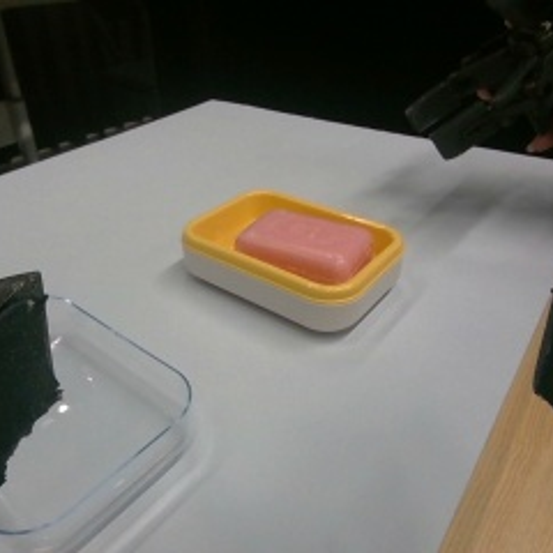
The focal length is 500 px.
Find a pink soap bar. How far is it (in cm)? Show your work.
Position in the image: (309, 245)
Endpoints: (242, 232), (368, 261)
Size in pixels = √((368 - 242)² + (261 - 232)²) = 129 px
Physical size ≈ 7.9 cm
Depth = focal length · physical size / size in pixels = 500 · 7.9 / 129 = 30.6 cm
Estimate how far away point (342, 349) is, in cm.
28.5
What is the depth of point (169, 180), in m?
0.497
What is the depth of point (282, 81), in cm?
111.9
